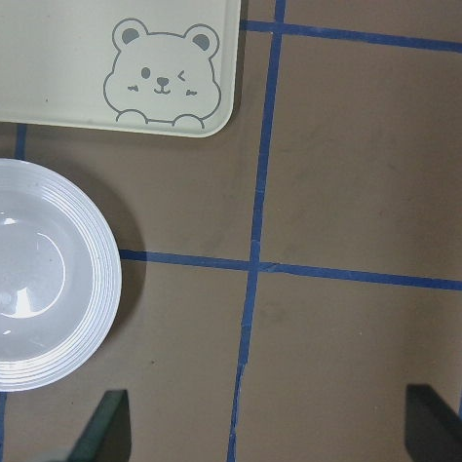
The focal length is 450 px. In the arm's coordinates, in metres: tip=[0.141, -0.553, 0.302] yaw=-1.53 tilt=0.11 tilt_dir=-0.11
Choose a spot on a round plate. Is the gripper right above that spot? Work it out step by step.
Round plate: at (19, 262)
Where the gripper would land: (239, 289)
Gap right in the picture ≈ -0.221 m
Gap up in the picture ≈ 0.034 m
Picture right, in the arm's axes = (cos(yaw), sin(yaw)) = (cos(-1.53), sin(-1.53)) = (0.041, -0.999)
Picture up, in the arm's axes = (-sin(yaw), cos(yaw)) = (0.999, 0.041)
Move = gap right × picture right + gap up × picture up = -0.221 × (0.041, -0.999) + 0.034 × (0.999, 0.041) = (0.025, 0.222) m
Target = tip + move = (0.141, -0.553) + (0.025, 0.222) = (0.166, -0.331) m
Length of the move = √(0.025² + 0.222²) = 0.223 m
Lined up (within 0.02 m)? 0.223 ≥ 0.02, so no
